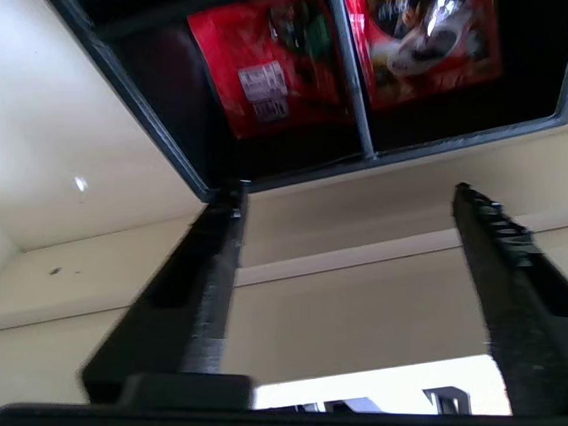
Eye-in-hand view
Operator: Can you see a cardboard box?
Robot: no
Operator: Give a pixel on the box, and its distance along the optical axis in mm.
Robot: (305,148), 178 mm
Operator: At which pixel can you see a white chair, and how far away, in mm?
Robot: not in frame
